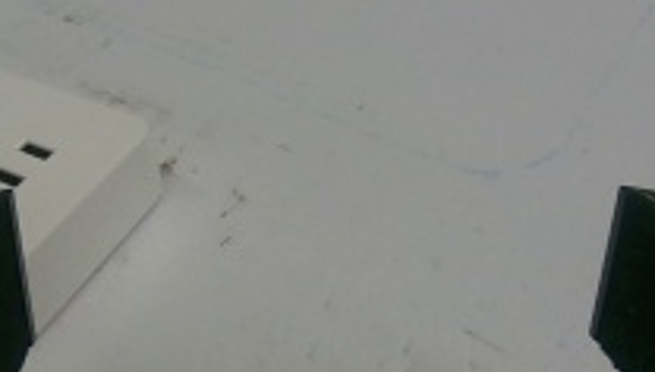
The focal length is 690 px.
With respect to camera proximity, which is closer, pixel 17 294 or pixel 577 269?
pixel 17 294

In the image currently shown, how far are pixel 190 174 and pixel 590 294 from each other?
0.466 feet

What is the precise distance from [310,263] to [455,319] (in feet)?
0.161

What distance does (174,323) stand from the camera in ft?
0.675

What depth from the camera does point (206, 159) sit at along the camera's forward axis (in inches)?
10.26

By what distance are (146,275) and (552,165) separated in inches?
5.97

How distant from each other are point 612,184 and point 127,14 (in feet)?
0.754

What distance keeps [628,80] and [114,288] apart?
223 millimetres

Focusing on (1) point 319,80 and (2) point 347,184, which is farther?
(1) point 319,80

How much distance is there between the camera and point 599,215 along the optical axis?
244mm

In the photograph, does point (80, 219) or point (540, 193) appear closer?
point (80, 219)

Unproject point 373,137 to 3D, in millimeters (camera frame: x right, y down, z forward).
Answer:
(17, -18, 271)

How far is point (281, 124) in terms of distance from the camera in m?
0.276

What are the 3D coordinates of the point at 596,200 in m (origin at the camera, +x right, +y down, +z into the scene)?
(0.093, 0.006, 0.250)

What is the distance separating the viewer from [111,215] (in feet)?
0.711

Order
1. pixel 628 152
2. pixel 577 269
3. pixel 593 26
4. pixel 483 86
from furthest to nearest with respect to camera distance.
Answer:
pixel 593 26 → pixel 483 86 → pixel 628 152 → pixel 577 269

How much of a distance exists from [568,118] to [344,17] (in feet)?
0.372

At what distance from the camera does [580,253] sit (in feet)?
0.758

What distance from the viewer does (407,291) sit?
21.8 centimetres

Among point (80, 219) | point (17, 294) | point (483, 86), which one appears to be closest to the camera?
point (17, 294)

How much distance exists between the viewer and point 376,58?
310 millimetres

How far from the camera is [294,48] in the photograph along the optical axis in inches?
12.40

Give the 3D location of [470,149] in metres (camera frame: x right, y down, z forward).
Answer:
(0.053, -0.013, 0.267)
